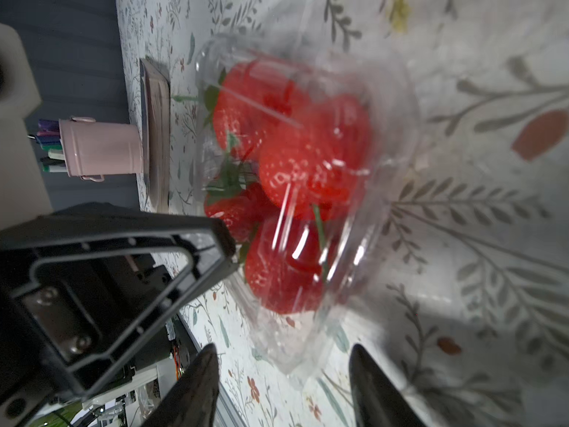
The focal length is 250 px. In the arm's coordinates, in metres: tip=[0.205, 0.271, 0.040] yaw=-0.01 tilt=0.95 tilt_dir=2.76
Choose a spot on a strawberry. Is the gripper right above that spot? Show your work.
Strawberry: at (293, 169)
Spot straight below the gripper: (343, 327)
Gap right in the picture ≈ 0.002 m
Gap up in the picture ≈ 0.067 m
Picture right, in the arm's axes = (cos(yaw), sin(yaw)) = (cos(-0.01), sin(-0.01)) = (1.000, -0.010)
Picture up, in the arm's axes = (-sin(yaw), cos(yaw)) = (0.010, 1.000)
Move = gap right · picture right + gap up · picture up = 0.002 · (1.000, -0.010) + 0.067 · (0.010, 1.000) = (0.003, 0.067) m
Target = tip + move = (0.205, 0.271) + (0.003, 0.067) = (0.208, 0.338) m
Distance to move = √(0.003² + 0.067²) = 0.067 m
Lined up (within 0.02 m)? 0.067 ≥ 0.02, so no
